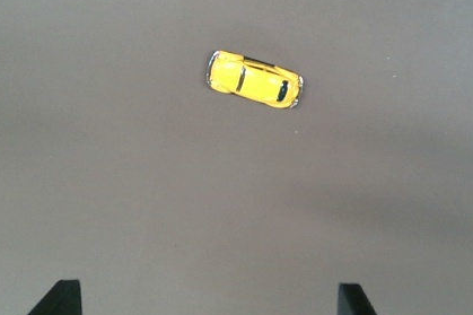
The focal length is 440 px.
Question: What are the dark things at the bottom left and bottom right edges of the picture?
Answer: The gripper's finger tips

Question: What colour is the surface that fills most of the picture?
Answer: The surface is grey.

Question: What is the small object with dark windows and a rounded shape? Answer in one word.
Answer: Car

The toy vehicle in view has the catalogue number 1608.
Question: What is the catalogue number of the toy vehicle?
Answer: The toy vehicle's catalogue number is 1608.

Question: distance gripper fingertips→the car located at (255, 79)?
Answer: around 35.3 centimeters

